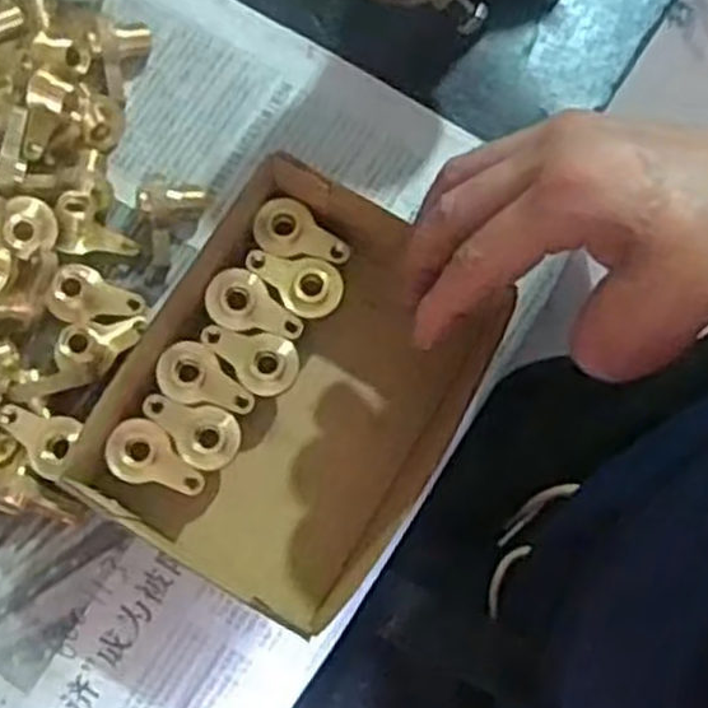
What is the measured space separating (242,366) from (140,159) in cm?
11.8

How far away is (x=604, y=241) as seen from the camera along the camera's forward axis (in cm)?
30.3

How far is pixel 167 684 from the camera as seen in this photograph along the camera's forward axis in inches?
15.54

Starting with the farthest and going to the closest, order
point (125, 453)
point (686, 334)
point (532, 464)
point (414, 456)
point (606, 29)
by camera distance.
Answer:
1. point (532, 464)
2. point (606, 29)
3. point (414, 456)
4. point (125, 453)
5. point (686, 334)

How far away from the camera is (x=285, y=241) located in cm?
41.2

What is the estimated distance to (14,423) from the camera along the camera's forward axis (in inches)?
15.39

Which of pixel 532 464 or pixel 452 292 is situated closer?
pixel 452 292

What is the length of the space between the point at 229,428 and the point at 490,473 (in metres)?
0.190

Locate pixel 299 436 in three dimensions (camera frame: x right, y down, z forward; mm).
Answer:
(-24, 36, 421)

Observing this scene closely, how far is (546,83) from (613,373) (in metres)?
0.201

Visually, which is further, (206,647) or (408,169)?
(408,169)

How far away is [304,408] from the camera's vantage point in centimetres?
42.4

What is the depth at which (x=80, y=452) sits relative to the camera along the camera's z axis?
0.390m

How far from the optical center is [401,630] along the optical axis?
501 millimetres

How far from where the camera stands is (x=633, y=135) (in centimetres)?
30.9

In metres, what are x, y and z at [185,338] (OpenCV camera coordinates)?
(-0.070, -0.006, 0.400)

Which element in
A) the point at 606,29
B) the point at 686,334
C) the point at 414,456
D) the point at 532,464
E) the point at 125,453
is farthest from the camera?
the point at 532,464

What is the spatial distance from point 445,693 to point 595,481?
130 millimetres

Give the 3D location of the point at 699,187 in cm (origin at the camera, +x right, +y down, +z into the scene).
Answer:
(10.4, -5.0, 30.2)

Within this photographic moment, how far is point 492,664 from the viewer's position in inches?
18.87

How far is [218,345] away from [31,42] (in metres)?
0.170

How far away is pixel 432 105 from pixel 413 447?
160 millimetres

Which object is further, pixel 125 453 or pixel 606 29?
pixel 606 29
